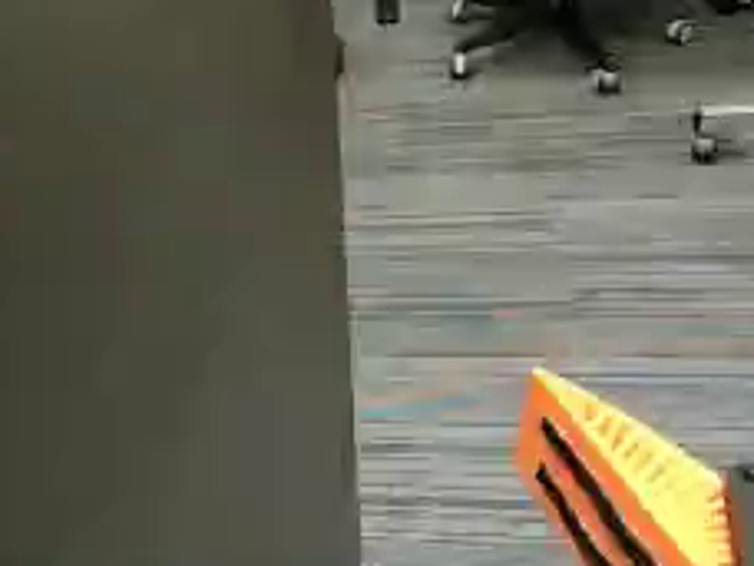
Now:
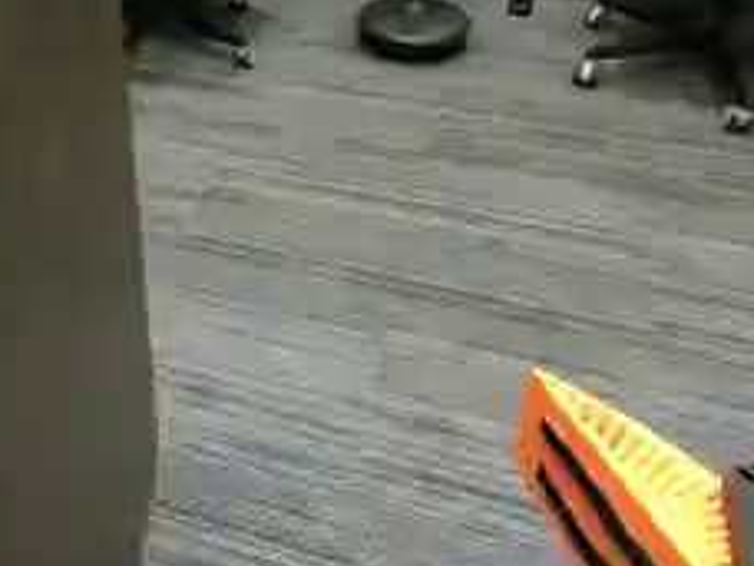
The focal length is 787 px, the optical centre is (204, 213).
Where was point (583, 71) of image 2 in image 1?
[458, 65]
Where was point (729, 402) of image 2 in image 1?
[659, 353]
